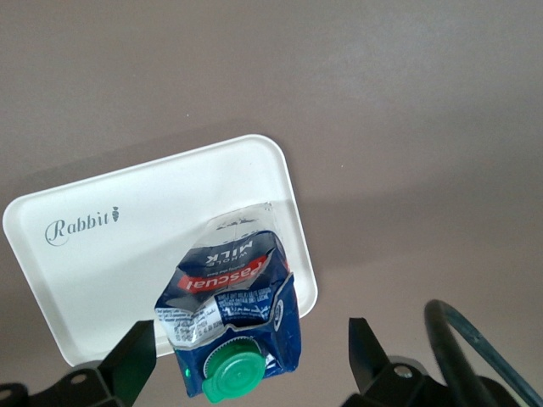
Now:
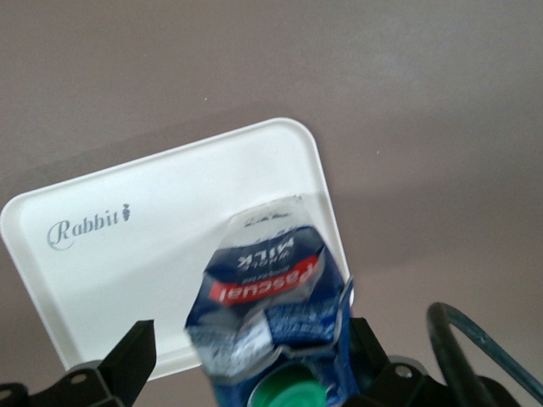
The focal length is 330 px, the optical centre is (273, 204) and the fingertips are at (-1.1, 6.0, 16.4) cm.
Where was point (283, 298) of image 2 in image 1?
[234, 287]
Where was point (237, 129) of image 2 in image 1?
[216, 143]
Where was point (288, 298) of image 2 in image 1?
[237, 287]
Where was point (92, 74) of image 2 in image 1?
[87, 90]
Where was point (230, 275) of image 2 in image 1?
[198, 269]
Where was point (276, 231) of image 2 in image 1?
[241, 234]
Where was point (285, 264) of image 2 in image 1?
[242, 262]
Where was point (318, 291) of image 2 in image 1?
[258, 281]
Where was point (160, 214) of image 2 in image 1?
[146, 217]
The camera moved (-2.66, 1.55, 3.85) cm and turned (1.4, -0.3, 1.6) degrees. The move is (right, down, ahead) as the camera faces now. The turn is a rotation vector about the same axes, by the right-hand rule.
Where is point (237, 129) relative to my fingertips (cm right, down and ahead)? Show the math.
In image 1: (216, 143)
Lens distortion: small
Corrected for the turn = (216, 143) rotated by (-1.4, 0.3, -1.6) degrees = (216, 153)
Shift in y = 153 - 129 = 24 px
Pixels from centre = 153 - 204 = -51 px
Depth = (focal length × move down - pixels from centre × move ahead) / shift = (330 × 1.55 - (-51) × 3.85) / 24 = (511.5 - (-196.35)) / 24 = 707.85 / 24 = 29.5 cm
Right of the camera = (x - centre x) × depth / focal length = (237 - 273) × 29.5 / 330 = -3.2 cm
Down from the camera = (y - centre y) × depth / focal length = (129 - 204) × 29.5 / 330 = -6.7 cm
Offset = (right, down, depth) - fingertips = (-3.2, -6.7, 29.5) - (-1.1, 6.0, 16.4) = (-2.1, -12.7, 13.1) cm
Between the fingers? no
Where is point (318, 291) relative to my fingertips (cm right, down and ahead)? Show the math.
In image 1: (258, 281)
Lens distortion: small
Corrected for the turn = (258, 281) rotated by (-1.4, 0.3, -1.6) degrees = (262, 290)
Shift in x = 262 - 318 = -56 px
Pixels from centre = 262 - 273 = -11 px
Depth = (focal length × move right - pixels from centre × move ahead) / shift = (330 × (-2.66) - (-11) × 3.85) / (-56) = (-877.8 - (-42.35)) / (-56) = -835.45 / (-56) = 14.9 cm
Right of the camera = (x - centre x) × depth / focal length = (318 - 273) × 14.9 / 330 = 2.0 cm
Down from the camera = (y - centre y) × depth / focal length = (291 - 204) × 14.9 / 330 = 3.9 cm
Offset = (right, down, depth) - fingertips = (2.0, 3.9, 14.9) - (-1.1, 6.0, 16.4) = (3.1, -2.1, -1.5) cm
Between the fingers? no
